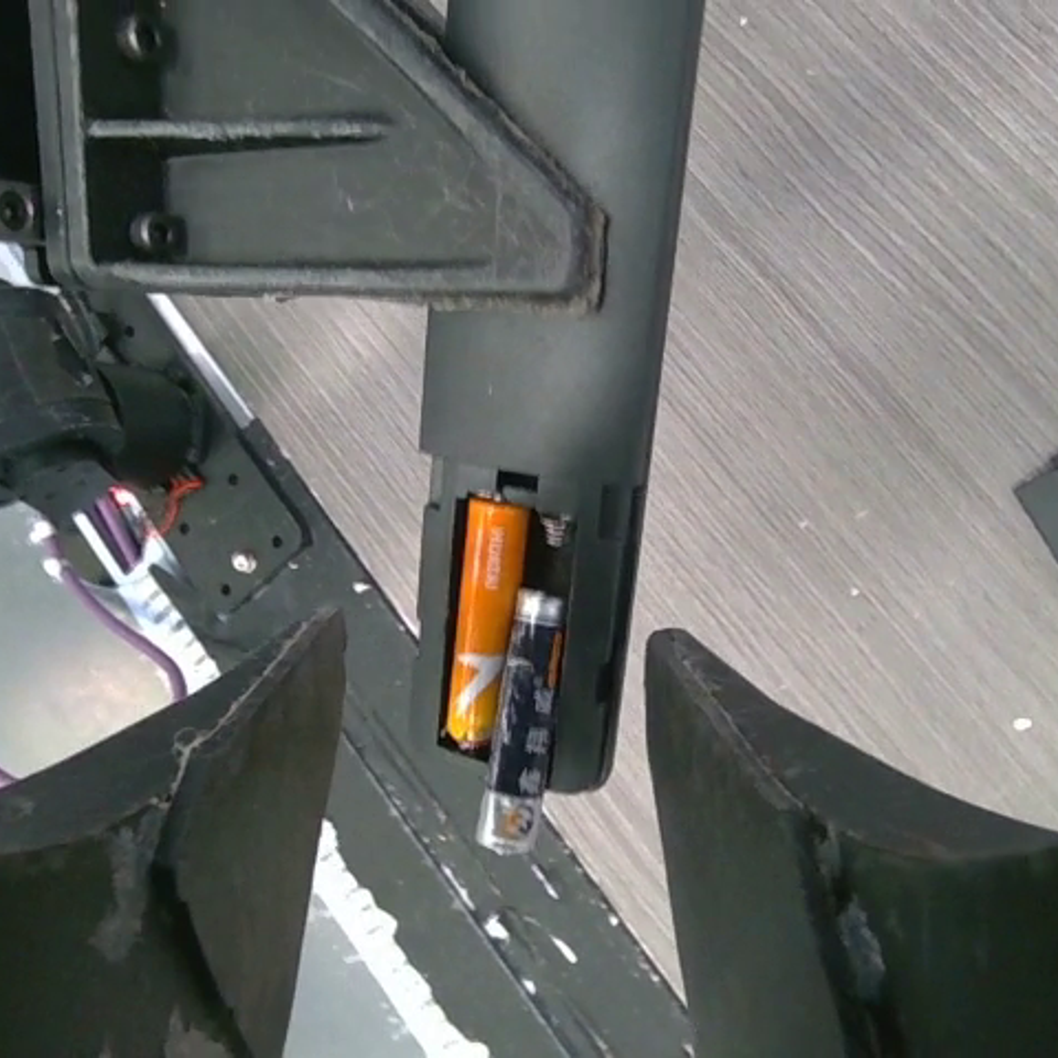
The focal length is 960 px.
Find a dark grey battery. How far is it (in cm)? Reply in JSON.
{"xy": [534, 655], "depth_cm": 15.6}
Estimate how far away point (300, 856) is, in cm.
11.9
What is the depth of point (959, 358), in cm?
37.2
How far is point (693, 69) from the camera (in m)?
0.138
